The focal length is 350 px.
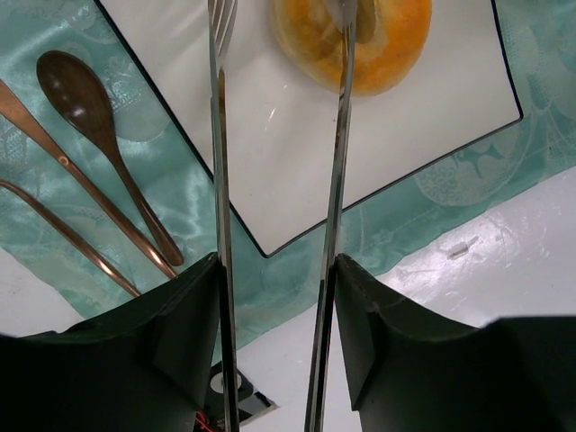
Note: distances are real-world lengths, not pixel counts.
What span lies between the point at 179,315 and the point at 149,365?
0.76 inches

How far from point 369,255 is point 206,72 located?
185mm

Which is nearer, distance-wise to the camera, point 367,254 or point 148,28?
point 148,28

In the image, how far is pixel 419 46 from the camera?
0.198 m

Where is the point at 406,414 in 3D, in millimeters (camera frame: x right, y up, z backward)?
(20, -34, -62)

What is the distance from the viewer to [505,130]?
26.5 centimetres

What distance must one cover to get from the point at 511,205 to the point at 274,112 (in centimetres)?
22.6

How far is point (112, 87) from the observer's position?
8.52 inches

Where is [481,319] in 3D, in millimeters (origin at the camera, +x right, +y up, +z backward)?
(198, -102, -363)

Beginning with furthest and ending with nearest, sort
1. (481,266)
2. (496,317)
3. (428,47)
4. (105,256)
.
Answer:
(496,317), (481,266), (105,256), (428,47)

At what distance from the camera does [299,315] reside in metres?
0.323

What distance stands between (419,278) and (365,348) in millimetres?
268

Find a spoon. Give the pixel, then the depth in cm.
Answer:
(76, 85), 20.5 cm

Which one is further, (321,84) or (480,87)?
(480,87)

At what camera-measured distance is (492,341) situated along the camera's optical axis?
3.5cm

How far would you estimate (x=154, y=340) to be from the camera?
0.077m

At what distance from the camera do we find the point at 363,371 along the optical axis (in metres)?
0.085

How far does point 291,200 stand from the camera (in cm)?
25.9
